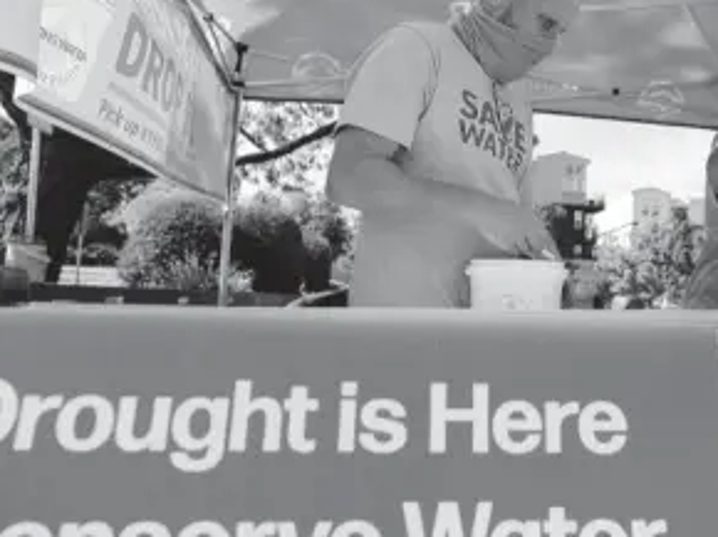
Is the distance from the camera to the surface at column 45, row 412 greater than the distance to the white t-shirt seen at column 434, row 149? Answer yes or no.
=> No.
Tell me the distance between the camera and the surface at column 387, row 233.
=> 2.43 m.
Judge whether the surface at column 441, row 154 lies more than 6 m away from the camera. Answer yes or no.
=> No.
Distance, the surface at column 387, row 233 to the white t-shirt seen at column 434, row 149?
=> 0.22 m.
If I'm looking through this camera, how far away is the surface at column 253, row 483?
=> 1.17 m.
The surface at column 441, row 154 is how far from the surface at column 253, row 483?
=> 1.37 m.
